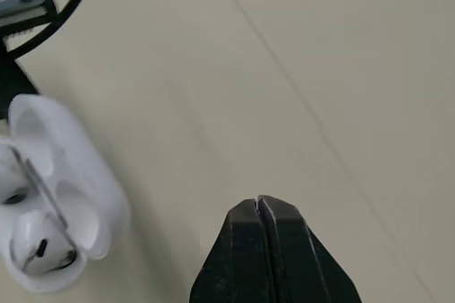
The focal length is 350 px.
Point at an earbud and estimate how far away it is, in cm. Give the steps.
Position in the image: (41, 245)
Opposite edges: (21, 215), (53, 270)
Size in the image = √((53 - 21)² + (270 - 215)²) = 64 px
Real size ≈ 1.8 cm
Distance = focal length × real size / size in the image = 350 × 1.8 / 64 = 9.8 cm
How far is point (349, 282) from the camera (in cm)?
6.4
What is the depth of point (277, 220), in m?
0.07
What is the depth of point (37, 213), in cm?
9.8
